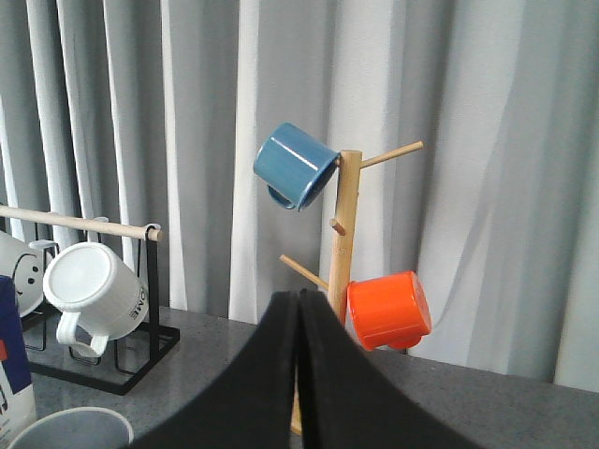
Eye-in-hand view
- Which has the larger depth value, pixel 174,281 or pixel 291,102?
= pixel 174,281
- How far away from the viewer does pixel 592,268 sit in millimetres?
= 549
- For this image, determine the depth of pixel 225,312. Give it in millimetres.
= 741
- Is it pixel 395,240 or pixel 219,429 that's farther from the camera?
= pixel 395,240
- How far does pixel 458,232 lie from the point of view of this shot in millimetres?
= 570
